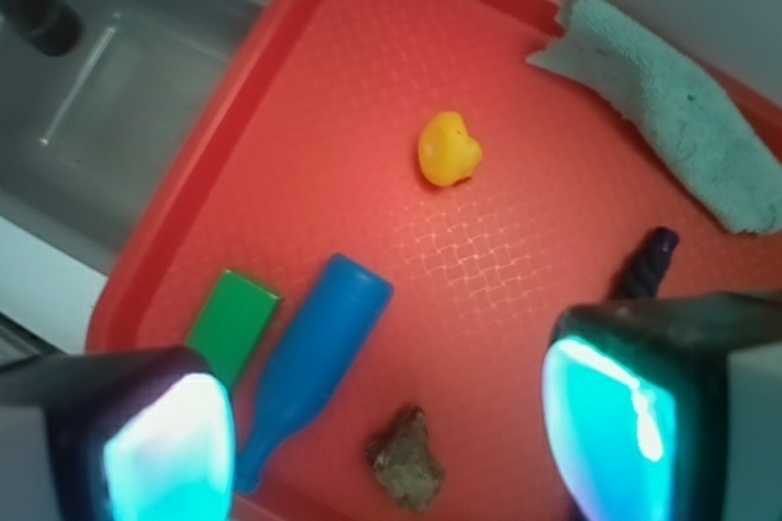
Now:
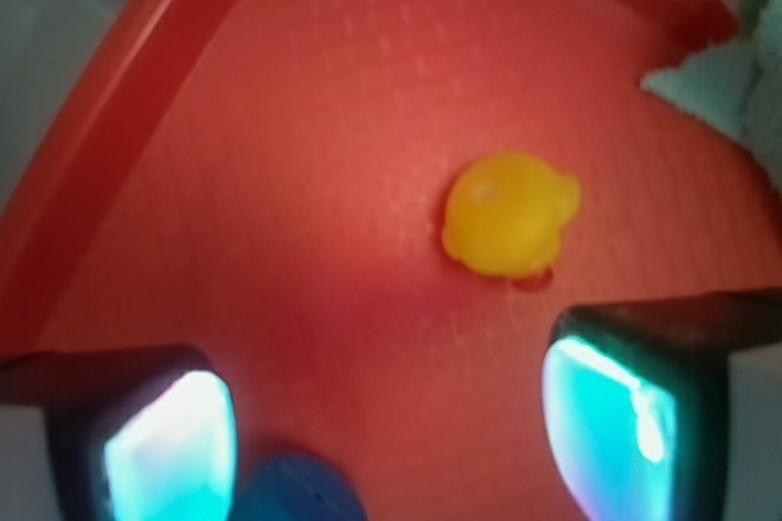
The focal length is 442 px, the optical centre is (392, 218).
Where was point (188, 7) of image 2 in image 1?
[278, 33]
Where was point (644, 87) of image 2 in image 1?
[527, 62]
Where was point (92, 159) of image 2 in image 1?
[228, 111]
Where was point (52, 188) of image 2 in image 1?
[208, 125]
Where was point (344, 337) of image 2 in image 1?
[369, 205]
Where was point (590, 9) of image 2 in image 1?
[495, 24]
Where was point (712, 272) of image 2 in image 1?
[580, 161]
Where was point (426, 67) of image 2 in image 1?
[407, 59]
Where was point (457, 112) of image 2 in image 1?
[425, 81]
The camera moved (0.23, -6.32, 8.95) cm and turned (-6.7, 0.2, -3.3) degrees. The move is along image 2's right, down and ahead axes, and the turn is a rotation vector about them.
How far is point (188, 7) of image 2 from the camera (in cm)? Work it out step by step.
Same point in image 1: (278, 33)
Lens distortion: too large to triangulate
Estimated depth ≈ 11.1 cm
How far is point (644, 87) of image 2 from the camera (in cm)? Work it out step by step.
Same point in image 1: (527, 62)
Lens distortion: small
Corrected for the turn = (527, 62) rotated by (6.7, -0.2, 3.3) degrees = (543, 10)
Disparity in x = 543 - 644 = -101 px
Pixels from centre = 543 - 392 = 151 px
Depth = (focal length × move right - pixels from centre × move ahead) / disparity = (442 × 0.23 - 151 × 8.95) / (-101) = (101.66 - 1351.45) / (-101) = -1249.79 / (-101) = 12.4 cm
